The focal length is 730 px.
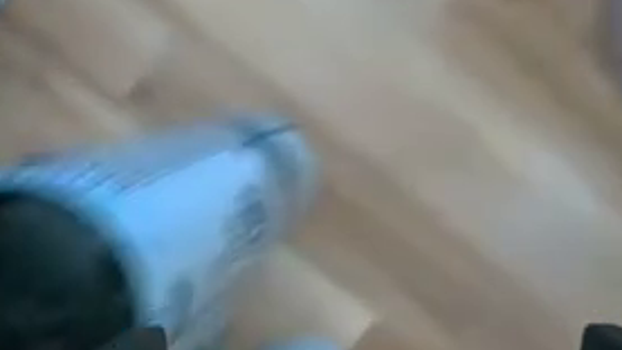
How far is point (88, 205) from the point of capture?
0.518ft

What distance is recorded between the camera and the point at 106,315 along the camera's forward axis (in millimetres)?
160

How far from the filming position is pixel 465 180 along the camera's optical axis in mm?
290

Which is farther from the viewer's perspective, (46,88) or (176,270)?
(46,88)

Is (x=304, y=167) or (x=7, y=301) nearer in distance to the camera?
(x=7, y=301)

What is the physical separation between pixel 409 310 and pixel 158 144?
0.139m

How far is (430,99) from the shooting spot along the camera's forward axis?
0.944ft

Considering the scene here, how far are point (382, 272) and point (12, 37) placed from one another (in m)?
0.193

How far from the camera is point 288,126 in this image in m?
0.303

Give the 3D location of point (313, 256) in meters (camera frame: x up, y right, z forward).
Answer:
(-0.035, 0.001, 0.312)

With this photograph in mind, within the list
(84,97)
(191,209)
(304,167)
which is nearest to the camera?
(191,209)

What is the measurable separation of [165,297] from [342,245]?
0.498 ft

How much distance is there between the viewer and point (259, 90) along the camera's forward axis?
30.3 cm

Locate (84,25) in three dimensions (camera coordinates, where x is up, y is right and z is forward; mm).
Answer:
(64, -97, 317)

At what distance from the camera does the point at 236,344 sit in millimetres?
328

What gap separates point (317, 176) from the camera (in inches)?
11.98

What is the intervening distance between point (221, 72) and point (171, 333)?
0.159 meters

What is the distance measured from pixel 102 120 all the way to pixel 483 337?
0.190 metres

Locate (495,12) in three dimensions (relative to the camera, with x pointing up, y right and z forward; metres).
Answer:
(0.060, 0.069, 0.276)

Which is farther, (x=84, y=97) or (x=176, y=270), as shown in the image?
(x=84, y=97)

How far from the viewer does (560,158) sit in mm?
279

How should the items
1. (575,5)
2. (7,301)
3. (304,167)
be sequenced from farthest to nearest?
(304,167)
(575,5)
(7,301)

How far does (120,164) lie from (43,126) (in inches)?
6.41
